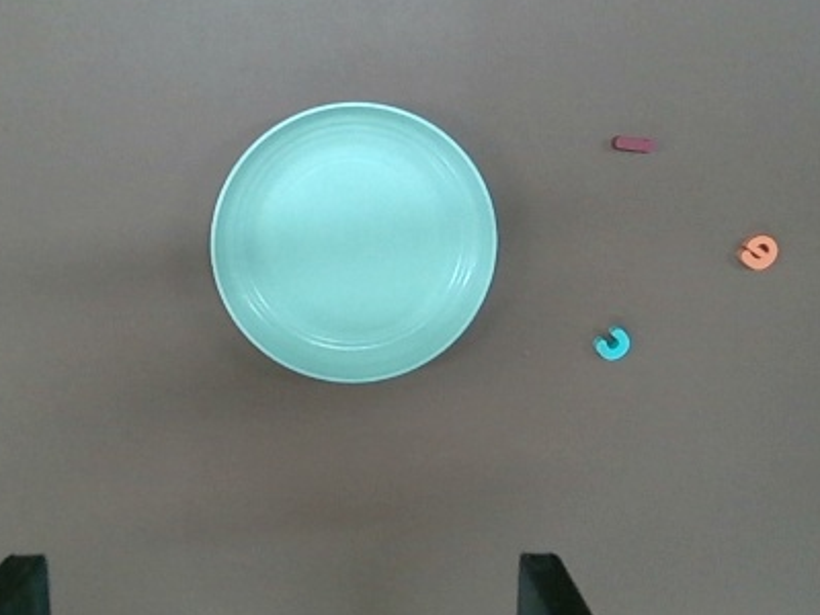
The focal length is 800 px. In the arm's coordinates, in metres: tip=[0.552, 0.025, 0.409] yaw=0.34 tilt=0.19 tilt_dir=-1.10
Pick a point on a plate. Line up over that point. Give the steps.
Plate: pixel (355, 232)
Where the gripper would land: (306, 201)
Gap right in the image ≈ 0.034 m
Gap up in the image ≈ -0.024 m
Image right, in the arm's axes = (cos(yaw), sin(yaw)) = (cos(0.34), sin(0.34)) = (0.943, 0.333)
Image up, in the arm's axes = (-sin(yaw), cos(yaw)) = (-0.333, 0.943)
Move = gap right × image right + gap up × image up = 0.034 × (0.943, 0.333) + (-0.024) × (-0.333, 0.943) = (0.040, -0.011) m
Goal = tip + move = (0.552, 0.025) + (0.040, -0.011) = (0.592, 0.014) m
Distance to move = √(0.040² + (-0.011)²) = 0.041 m
Lined up before moving (within 0.02 m)? 0.041 ≥ 0.02, so no
